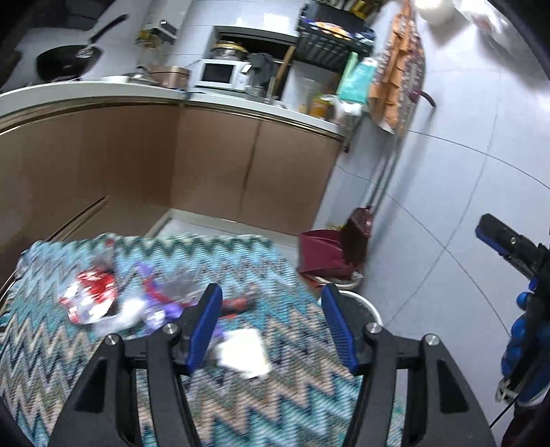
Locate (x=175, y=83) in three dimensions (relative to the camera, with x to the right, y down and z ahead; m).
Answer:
(-0.654, -1.003, 1.055)

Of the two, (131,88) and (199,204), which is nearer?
(131,88)

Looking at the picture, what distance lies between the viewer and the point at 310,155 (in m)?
1.07

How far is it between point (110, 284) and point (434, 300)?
2.416 feet

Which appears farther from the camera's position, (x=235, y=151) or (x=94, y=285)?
(x=235, y=151)

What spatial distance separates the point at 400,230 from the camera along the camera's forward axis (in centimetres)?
67.2

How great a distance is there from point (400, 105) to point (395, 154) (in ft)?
0.80

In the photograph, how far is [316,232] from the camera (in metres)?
0.95

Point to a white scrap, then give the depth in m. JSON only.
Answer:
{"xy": [246, 351], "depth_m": 0.244}

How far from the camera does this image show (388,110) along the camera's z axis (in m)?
0.70

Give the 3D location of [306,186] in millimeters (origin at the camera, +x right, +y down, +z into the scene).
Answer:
(189, -255, 1165)

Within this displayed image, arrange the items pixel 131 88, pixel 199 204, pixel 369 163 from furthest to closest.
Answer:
1. pixel 199 204
2. pixel 369 163
3. pixel 131 88

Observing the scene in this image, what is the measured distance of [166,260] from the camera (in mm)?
353

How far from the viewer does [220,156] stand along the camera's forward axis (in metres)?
1.08

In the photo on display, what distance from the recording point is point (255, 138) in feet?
3.38

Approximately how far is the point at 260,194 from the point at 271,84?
31.47 inches

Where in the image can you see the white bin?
(361, 304)

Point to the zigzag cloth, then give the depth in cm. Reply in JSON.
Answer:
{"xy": [261, 406], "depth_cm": 18.9}

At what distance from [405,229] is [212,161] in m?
0.99

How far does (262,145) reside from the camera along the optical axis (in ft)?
3.44
